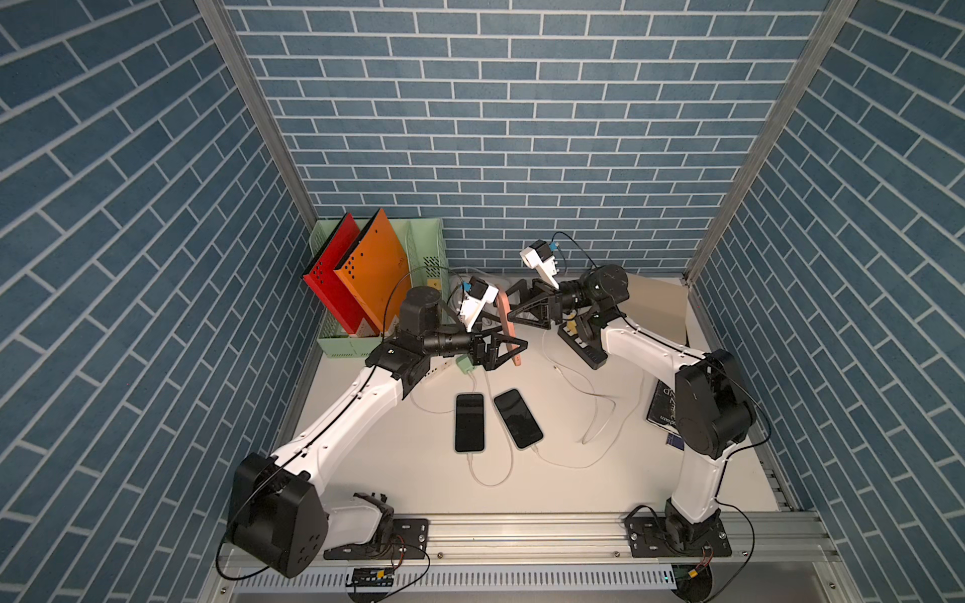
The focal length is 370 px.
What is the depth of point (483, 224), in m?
1.120
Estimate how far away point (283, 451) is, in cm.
43.3
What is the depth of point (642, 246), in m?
1.183
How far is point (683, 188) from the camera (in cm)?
103.0
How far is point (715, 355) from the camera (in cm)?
53.5
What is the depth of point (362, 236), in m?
0.879
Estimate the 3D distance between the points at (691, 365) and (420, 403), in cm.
66.0
